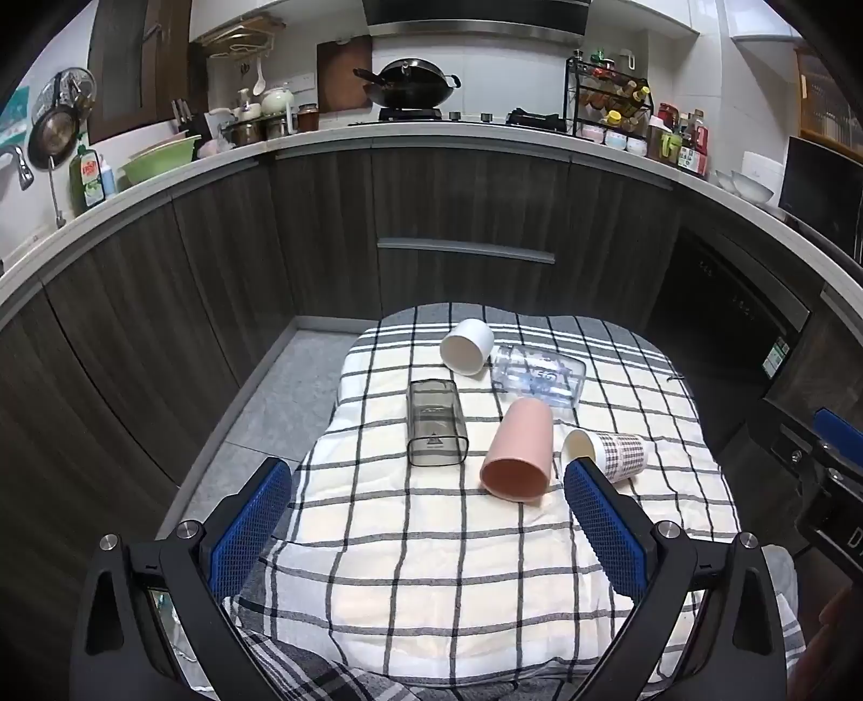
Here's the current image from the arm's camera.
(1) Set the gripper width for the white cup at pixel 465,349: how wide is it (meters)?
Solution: Approx. 0.082 m.
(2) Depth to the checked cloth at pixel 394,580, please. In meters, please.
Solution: Approx. 0.265 m.
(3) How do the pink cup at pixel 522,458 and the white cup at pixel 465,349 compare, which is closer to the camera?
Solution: The pink cup.
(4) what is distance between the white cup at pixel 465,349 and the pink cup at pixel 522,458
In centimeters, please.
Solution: Approx. 19.7 cm.
